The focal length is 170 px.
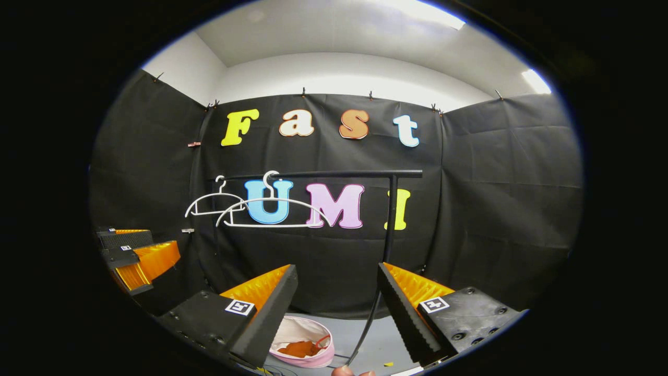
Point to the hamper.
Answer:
[302, 342]

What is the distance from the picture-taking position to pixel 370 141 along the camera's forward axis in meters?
1.036

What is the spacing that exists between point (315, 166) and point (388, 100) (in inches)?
31.94

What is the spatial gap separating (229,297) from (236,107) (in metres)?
1.418

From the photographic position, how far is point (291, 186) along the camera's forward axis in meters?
1.008

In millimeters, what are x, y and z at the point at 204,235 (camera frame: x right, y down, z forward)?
(-982, 371, 920)

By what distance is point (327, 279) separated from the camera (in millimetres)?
998

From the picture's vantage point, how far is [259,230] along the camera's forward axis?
3.239 ft

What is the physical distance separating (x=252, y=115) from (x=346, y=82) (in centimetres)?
80.3

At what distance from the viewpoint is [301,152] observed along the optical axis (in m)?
1.019

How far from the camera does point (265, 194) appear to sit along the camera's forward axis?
0.989 meters

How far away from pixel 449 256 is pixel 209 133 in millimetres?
2018

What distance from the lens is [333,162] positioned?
1.025 meters

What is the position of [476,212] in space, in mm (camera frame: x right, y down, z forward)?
(831, 140, 719)

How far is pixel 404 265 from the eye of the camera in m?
1.040
